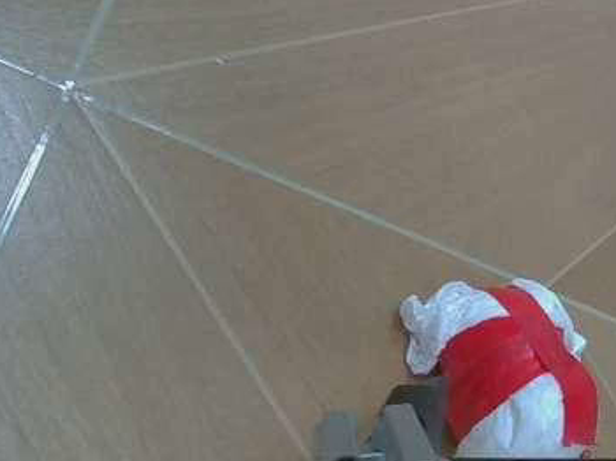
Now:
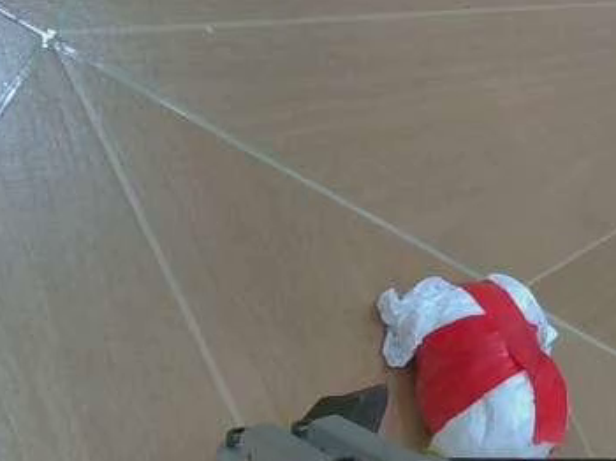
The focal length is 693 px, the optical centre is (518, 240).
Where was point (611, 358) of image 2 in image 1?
out of view
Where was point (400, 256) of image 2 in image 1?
[430, 264]
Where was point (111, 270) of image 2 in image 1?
[160, 314]
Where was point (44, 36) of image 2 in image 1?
[63, 88]
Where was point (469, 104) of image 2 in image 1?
[475, 104]
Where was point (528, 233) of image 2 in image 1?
[549, 225]
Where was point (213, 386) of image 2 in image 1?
[273, 416]
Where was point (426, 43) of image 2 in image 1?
[427, 48]
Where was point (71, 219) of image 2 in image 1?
[114, 268]
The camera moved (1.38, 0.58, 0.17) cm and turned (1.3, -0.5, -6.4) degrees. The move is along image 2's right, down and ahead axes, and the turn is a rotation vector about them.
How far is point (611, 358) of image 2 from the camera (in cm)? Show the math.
Match in image 1: out of view, so can't triangulate
Depth ≈ 35.8 cm
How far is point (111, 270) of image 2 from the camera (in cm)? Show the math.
Match in image 1: (160, 314)
Lens distortion: small
Corrected for the turn = (160, 314) rotated by (-1.3, 0.5, 6.4) degrees = (160, 290)
Disparity in x = 160 - 111 = 49 px
Pixels from centre = 160 - 518 = -358 px
Depth = (focal length × move right - pixels from centre × move ahead) / disparity = (693 × 1.38 - (-358) × 0.17) / 49 = (956.34 - (-60.86)) / 49 = 1017.2 / 49 = 20.8 cm
